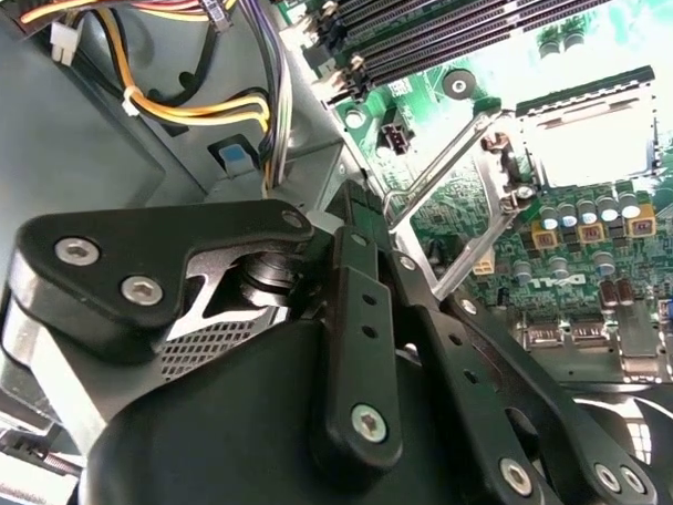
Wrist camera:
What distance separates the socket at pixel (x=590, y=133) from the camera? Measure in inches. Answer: Approximately 6.1 in
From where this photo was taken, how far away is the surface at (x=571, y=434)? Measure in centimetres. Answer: Approximately 9.0 cm
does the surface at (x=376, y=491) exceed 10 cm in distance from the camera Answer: No
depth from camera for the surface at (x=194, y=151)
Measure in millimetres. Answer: Approximately 234 mm
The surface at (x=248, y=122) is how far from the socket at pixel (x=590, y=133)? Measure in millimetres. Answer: Approximately 146 mm
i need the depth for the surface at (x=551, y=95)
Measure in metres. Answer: Approximately 0.157 m
